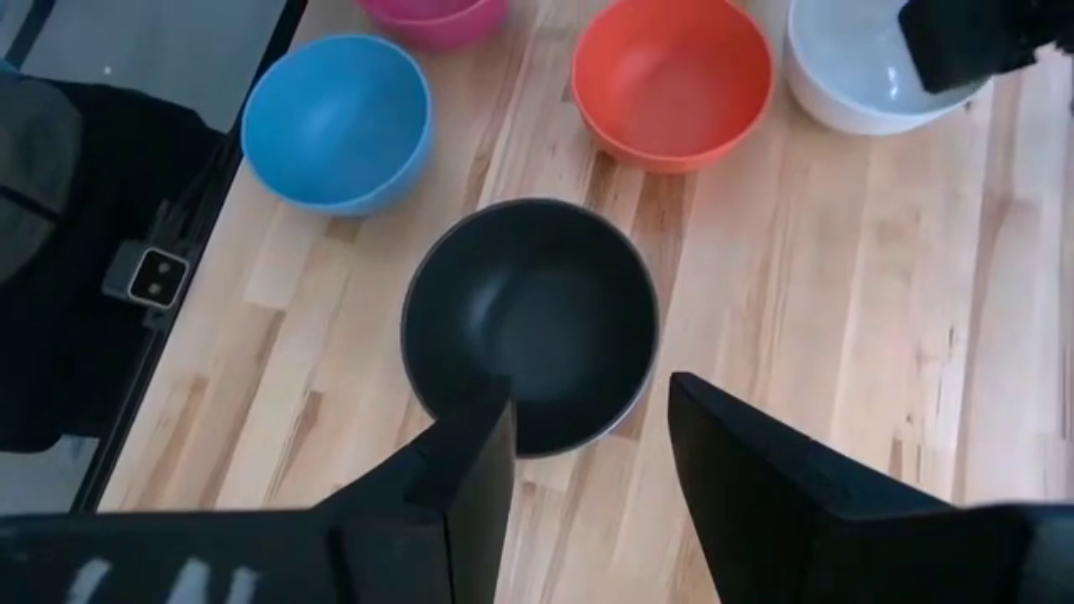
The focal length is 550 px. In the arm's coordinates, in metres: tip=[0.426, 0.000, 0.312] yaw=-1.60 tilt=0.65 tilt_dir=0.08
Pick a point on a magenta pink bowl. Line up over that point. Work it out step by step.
Magenta pink bowl: at (430, 24)
Spot straight below the gripper: (595, 438)
Error right in the image ≈ -0.123 m
Error up in the image ≈ 0.319 m
Image right, in the arm's axes = (cos(yaw), sin(yaw)) = (cos(-1.60), sin(-1.60)) = (-0.029, -1.000)
Image up, in the arm's axes = (-sin(yaw), cos(yaw)) = (1.000, -0.029)
Move = error right × image right + error up × image up = -0.123 × (-0.029, -1.000) + 0.319 × (1.000, -0.029) = (0.323, 0.114) m
Target = tip + move = (0.426, 0.000) + (0.323, 0.114) = (0.749, 0.114) m
Length of the move = √(0.323² + 0.114²) = 0.343 m
Already lined up (within 0.02 m)? 0.343 ≥ 0.02, so no
